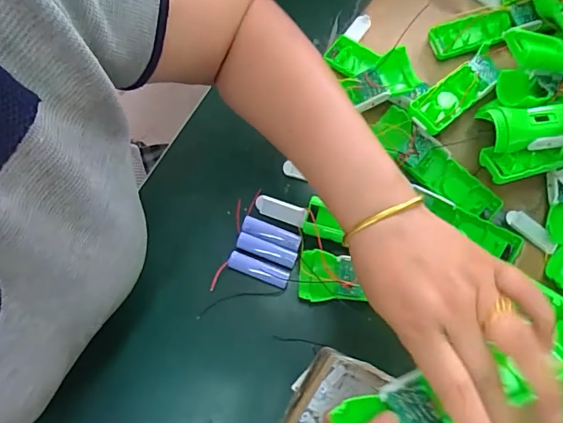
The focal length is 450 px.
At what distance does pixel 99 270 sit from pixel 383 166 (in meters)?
0.208

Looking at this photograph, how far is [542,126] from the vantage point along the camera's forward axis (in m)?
0.447

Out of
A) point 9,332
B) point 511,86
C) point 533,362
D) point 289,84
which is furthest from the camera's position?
point 511,86

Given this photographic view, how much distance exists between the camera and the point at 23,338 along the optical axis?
0.904 feet

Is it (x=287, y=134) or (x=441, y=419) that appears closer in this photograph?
(x=441, y=419)

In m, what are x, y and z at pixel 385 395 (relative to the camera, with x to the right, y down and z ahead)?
(0.068, 0.120, 0.293)

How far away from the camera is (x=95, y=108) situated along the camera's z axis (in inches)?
10.34

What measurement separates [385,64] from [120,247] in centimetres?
34.2

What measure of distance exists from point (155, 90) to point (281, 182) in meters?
0.199

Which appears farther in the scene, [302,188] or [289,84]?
[302,188]

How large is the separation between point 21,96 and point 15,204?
0.184 feet

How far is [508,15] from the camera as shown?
541 mm

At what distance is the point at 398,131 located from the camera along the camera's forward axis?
0.500m

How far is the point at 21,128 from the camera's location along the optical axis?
21.6 cm

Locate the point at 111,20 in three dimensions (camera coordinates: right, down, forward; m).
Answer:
(-0.095, -0.106, 0.249)

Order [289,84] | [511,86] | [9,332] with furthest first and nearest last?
[511,86]
[289,84]
[9,332]

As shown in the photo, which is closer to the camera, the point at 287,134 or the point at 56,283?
the point at 56,283

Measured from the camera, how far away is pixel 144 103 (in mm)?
566

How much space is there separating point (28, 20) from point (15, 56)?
0.019 meters

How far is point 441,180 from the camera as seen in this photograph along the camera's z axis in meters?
0.501

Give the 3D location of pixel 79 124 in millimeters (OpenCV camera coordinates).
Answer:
(-118, -50, 260)

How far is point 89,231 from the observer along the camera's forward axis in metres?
0.285
